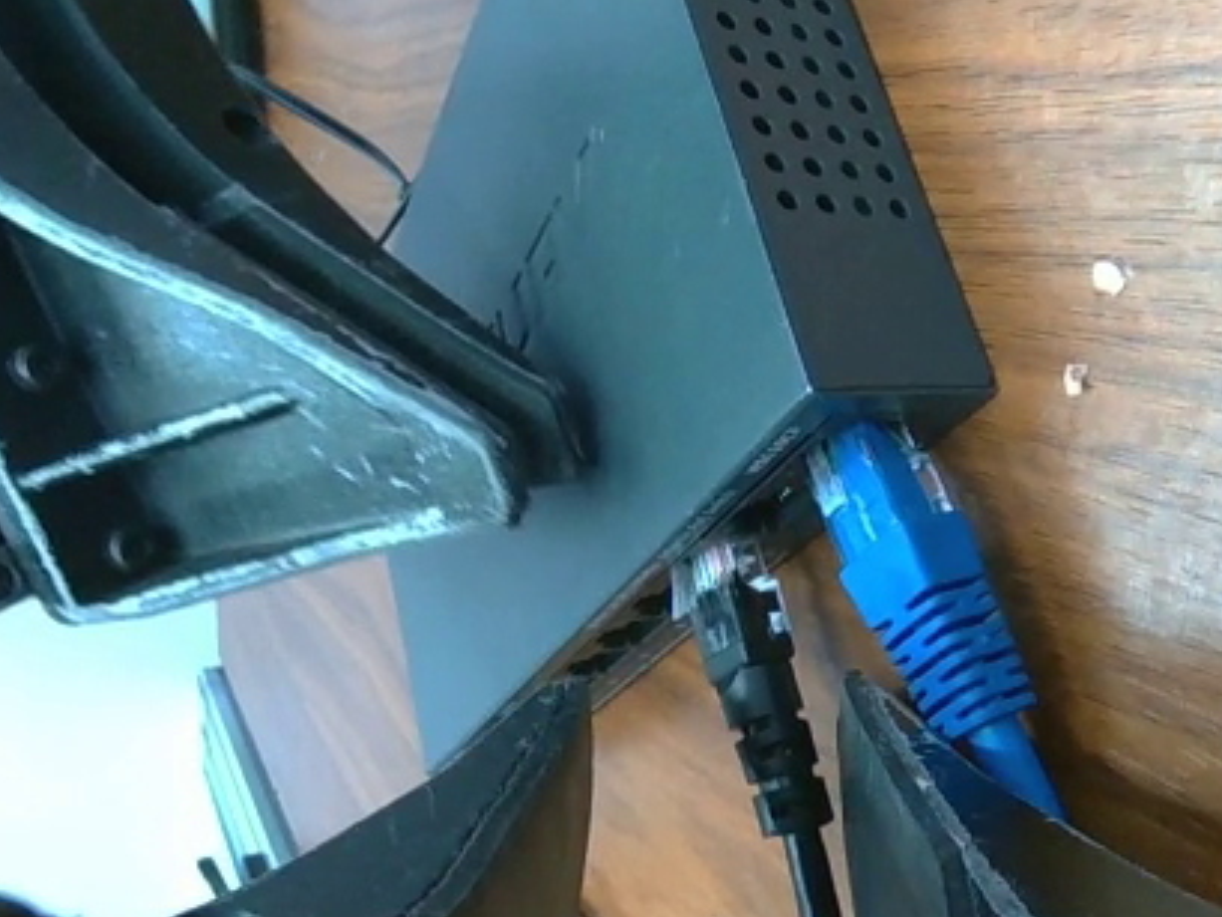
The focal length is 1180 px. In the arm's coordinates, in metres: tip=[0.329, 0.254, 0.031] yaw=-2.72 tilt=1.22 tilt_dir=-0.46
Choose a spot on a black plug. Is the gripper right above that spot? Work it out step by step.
Black plug: at (754, 634)
Where the gripper would land: (726, 702)
Error right in the picture ≈ 0.004 m
Error up in the picture ≈ 0.008 m
Picture right, in the arm's axes = (cos(yaw), sin(yaw)) = (cos(-2.72), sin(-2.72)) = (-0.912, -0.409)
Picture up, in the arm's axes = (-sin(yaw), cos(yaw)) = (0.409, -0.912)
Move = error right × picture right + error up × picture up = 0.004 × (-0.912, -0.409) + 0.008 × (0.409, -0.912) = (0.000, -0.009) m
Target = tip + move = (0.329, 0.254) + (0.000, -0.009) = (0.329, 0.245) m
Distance to move = √(0.000² + (-0.009)²) = 0.009 m
Lined up (within 0.02 m)? 0.009 < 0.02, so yes
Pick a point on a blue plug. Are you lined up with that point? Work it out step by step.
Blue plug: at (909, 560)
Where the gripper would land: (726, 702)
Error right in the picture ≈ 0.034 m
Error up in the picture ≈ 0.020 m
Picture right, in the arm's axes = (cos(yaw), sin(yaw)) = (cos(-2.72), sin(-2.72)) = (-0.912, -0.409)
Picture up, in the arm's axes = (-sin(yaw), cos(yaw)) = (0.409, -0.912)
Move = error right × picture right + error up × picture up = 0.034 × (-0.912, -0.409) + 0.020 × (0.409, -0.912) = (-0.023, -0.032) m
Target = tip + move = (0.329, 0.254) + (-0.023, -0.032) = (0.306, 0.222) m
Distance to move = √((-0.023)² + (-0.032)²) = 0.039 m
Lined up (within 0.02 m)? 0.039 ≥ 0.02, so no
